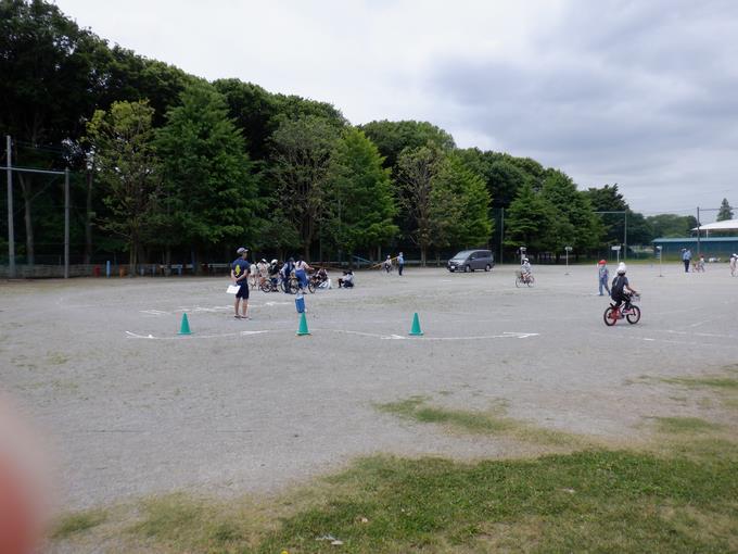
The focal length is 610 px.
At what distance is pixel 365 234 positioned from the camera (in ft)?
188

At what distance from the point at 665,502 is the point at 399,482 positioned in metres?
2.00

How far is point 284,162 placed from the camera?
51188mm

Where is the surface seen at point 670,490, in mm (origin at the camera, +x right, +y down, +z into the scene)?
(2340, 1657, 4703)

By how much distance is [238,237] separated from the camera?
44906mm

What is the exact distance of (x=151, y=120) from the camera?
4244 cm

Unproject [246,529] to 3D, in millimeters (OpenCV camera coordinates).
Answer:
(-843, 1742, 4180)

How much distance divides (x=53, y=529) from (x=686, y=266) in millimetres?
54600

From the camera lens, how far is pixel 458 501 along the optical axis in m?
4.54

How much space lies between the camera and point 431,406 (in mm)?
7547

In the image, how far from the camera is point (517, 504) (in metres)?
4.48

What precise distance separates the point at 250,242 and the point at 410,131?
32.0m

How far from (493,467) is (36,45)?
140 ft

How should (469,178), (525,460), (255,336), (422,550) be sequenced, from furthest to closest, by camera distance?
(469,178) → (255,336) → (525,460) → (422,550)

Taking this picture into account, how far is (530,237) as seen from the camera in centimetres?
7900

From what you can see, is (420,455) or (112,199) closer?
(420,455)

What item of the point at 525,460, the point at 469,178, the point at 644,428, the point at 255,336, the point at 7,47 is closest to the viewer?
the point at 525,460

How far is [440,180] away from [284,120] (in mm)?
20719

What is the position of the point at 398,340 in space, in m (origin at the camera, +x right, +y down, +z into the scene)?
(0.66, 1.40, 13.31)

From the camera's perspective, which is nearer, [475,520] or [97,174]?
[475,520]

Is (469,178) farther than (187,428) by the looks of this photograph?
Yes

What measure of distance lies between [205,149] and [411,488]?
4096 centimetres

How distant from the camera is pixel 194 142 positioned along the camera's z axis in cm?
4169
